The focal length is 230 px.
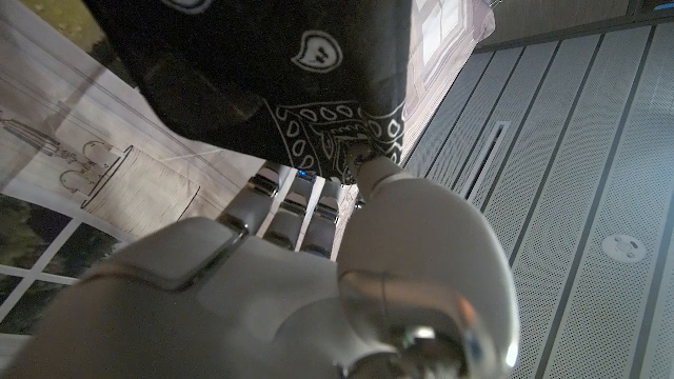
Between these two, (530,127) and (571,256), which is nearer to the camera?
(571,256)

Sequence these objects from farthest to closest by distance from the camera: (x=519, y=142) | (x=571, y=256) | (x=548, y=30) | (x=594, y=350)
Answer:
1. (x=548, y=30)
2. (x=519, y=142)
3. (x=571, y=256)
4. (x=594, y=350)

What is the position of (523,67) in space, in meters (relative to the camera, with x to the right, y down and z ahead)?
(1.277, -0.839, 1.636)

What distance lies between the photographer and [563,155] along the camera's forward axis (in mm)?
1212

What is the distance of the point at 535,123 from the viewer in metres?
1.377

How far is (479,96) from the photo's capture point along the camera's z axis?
1700 millimetres

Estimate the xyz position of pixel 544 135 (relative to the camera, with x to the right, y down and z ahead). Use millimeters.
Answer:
(1147, -326, 1318)

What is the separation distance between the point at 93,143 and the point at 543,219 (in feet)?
5.012

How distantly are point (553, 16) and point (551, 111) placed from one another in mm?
658

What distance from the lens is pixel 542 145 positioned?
1.292 m

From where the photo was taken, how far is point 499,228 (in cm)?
118.2

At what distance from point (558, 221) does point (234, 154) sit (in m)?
1.370

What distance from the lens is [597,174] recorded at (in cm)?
109.3

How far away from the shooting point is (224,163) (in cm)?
41.6

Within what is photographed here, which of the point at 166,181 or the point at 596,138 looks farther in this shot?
the point at 596,138

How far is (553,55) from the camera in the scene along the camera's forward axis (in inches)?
61.83

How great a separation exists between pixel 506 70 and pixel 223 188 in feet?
6.849
